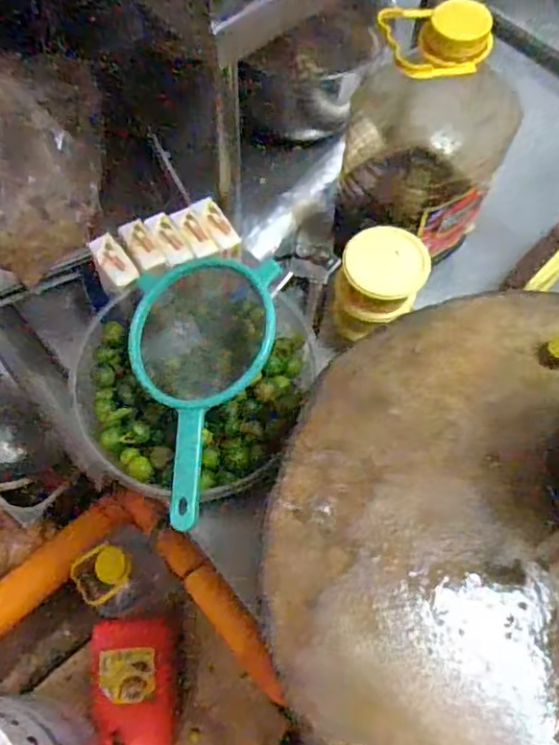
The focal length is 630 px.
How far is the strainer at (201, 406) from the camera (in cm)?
59.6
